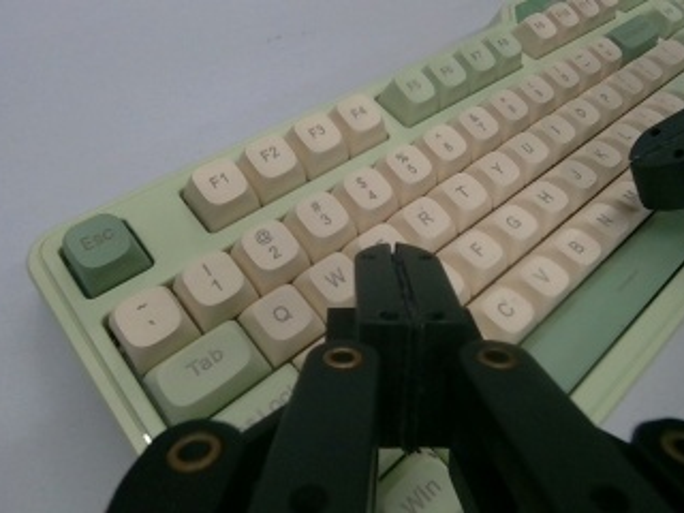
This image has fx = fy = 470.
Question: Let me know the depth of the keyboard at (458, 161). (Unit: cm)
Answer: Roughly 16.6 cm

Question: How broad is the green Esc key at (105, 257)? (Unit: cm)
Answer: Roughly 1.8 cm

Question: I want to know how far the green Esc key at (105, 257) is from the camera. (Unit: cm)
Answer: Roughly 12.3 cm

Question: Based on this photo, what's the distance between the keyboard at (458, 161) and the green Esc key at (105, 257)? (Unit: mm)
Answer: Roughly 118 mm

